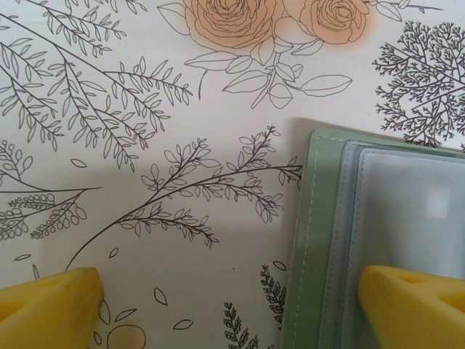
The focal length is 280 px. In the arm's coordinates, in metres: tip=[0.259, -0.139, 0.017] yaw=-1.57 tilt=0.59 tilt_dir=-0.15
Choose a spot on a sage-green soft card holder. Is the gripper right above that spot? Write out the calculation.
Sage-green soft card holder: pixel (310, 299)
Going straight down, the gripper lands at: (238, 274)
Gap right in the image ≈ 0.024 m
Gap up in the image ≈ -0.009 m
Image right, in the arm's axes = (cos(yaw), sin(yaw)) = (cos(-1.57), sin(-1.57)) = (0.001, -1.000)
Image up, in the arm's axes = (-sin(yaw), cos(yaw)) = (1.000, 0.001)
Move = gap right × image right + gap up × image up = 0.024 × (0.001, -1.000) + (-0.009) × (1.000, 0.001) = (-0.009, -0.024) m
Target = tip + move = (0.259, -0.139) + (-0.009, -0.024) = (0.250, -0.163) m
Distance to move = √((-0.009)² + (-0.024)²) = 0.026 m
Lined up (within 0.02 m)? 0.026 ≥ 0.02, so no
